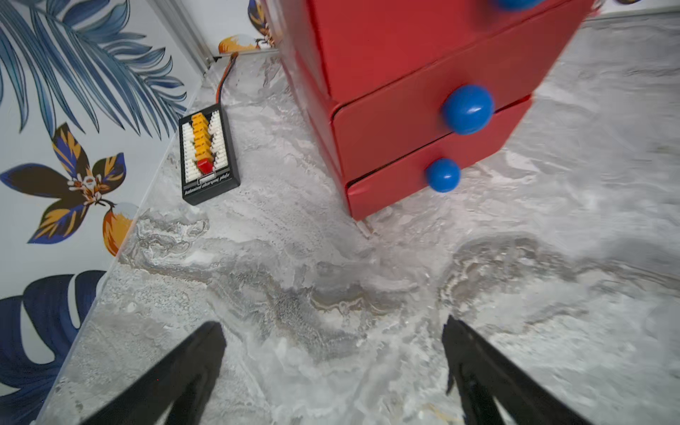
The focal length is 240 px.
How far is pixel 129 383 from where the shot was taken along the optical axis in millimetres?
228

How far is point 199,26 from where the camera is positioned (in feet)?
1.440

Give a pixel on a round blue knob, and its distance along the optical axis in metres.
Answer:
[468, 109], 0.157 metres

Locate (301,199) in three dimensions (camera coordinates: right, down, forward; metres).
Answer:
(-0.041, -0.002, 0.288)

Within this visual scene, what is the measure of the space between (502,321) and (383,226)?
128 millimetres

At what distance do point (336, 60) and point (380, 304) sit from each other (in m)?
0.194

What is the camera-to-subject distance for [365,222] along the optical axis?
0.860 ft

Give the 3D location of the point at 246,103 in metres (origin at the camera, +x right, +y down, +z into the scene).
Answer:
(-0.142, -0.147, 0.383)

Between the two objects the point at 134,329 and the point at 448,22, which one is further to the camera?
the point at 134,329

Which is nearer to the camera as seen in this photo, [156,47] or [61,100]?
[61,100]

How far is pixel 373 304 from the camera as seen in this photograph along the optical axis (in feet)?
0.737

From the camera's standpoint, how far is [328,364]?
20.9 cm

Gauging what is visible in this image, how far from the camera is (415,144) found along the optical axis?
0.193m

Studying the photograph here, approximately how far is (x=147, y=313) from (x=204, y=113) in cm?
25.7

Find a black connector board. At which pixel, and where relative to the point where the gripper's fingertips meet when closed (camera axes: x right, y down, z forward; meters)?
(208, 152), offset (-0.169, -0.111, 0.224)

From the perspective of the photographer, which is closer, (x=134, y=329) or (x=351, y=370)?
(x=351, y=370)

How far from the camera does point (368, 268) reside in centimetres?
24.0

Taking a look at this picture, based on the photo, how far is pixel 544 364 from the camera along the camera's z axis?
187mm

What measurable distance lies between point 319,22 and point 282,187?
21.9 centimetres
